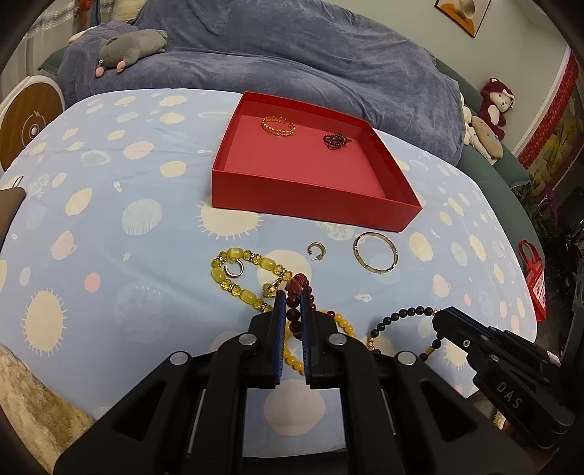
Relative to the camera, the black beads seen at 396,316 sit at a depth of 0.19m.
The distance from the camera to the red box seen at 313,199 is 0.22m.
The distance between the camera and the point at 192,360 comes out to 0.06m.
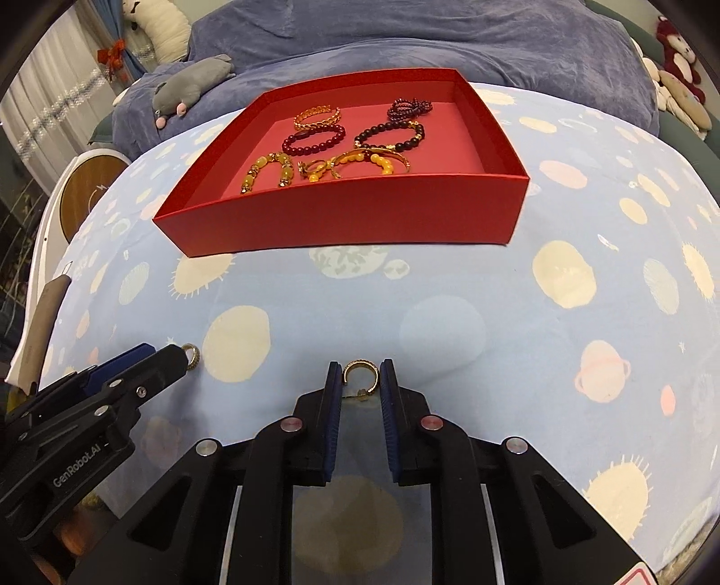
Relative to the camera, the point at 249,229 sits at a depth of 0.16m.
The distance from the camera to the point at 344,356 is 0.14m.
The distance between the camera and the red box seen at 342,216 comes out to 0.15m.
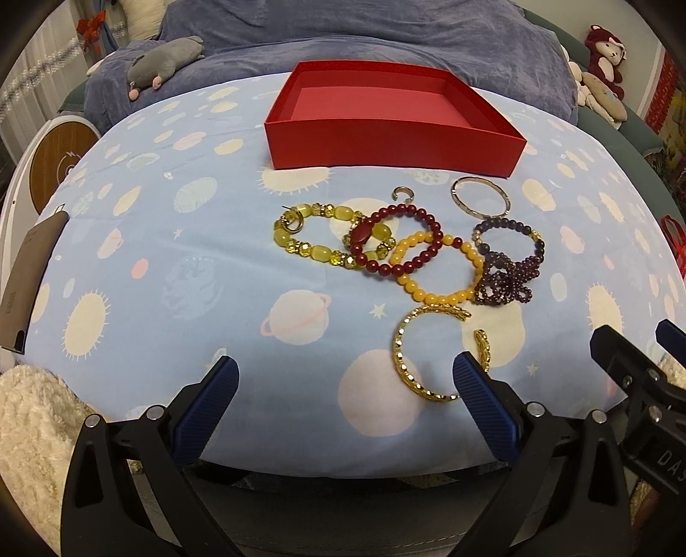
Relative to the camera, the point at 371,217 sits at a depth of 0.18m.
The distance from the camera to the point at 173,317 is 0.15m.
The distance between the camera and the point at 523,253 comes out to 0.18m.
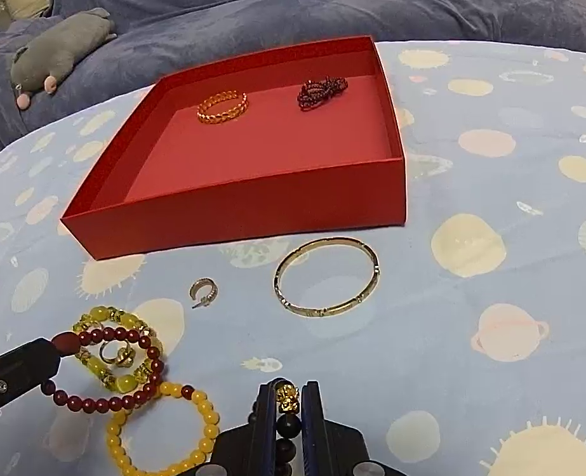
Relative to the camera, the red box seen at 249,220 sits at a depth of 0.25m.
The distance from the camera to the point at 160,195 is 0.24m.
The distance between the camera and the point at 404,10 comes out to 0.79m.
